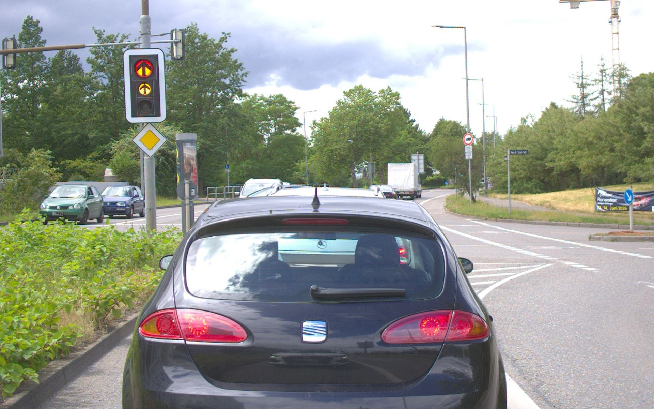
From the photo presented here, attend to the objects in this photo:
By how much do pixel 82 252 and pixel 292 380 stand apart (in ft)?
34.9

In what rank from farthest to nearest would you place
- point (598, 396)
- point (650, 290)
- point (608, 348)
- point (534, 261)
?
point (534, 261) > point (650, 290) > point (608, 348) > point (598, 396)

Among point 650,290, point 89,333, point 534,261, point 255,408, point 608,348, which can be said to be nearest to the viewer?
point 255,408

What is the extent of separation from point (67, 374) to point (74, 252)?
265 inches

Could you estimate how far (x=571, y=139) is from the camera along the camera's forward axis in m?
79.6

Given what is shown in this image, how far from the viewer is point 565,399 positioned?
27.7ft

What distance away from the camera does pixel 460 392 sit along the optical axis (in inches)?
189

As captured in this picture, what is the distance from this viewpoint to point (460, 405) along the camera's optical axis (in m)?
4.83

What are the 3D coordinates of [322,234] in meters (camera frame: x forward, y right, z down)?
(5.22, -0.01, 0.15)

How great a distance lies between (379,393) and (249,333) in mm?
588

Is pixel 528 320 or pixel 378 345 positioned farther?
pixel 528 320

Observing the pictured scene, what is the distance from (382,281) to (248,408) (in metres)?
0.98

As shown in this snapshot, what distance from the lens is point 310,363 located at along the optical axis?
4764 millimetres

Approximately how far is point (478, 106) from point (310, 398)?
6247 centimetres

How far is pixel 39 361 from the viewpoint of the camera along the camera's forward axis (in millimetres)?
7771

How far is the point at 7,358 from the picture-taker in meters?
7.05

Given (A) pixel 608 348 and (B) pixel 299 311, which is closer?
(B) pixel 299 311

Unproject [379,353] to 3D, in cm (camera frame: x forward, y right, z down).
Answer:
(478, 22, 62)

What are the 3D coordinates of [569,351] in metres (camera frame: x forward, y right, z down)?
(10.87, 2.27, 1.40)

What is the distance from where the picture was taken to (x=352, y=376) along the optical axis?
475cm

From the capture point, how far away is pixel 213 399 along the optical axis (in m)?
4.86

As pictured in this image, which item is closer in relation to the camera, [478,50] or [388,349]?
[388,349]

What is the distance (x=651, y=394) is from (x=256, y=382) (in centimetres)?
476
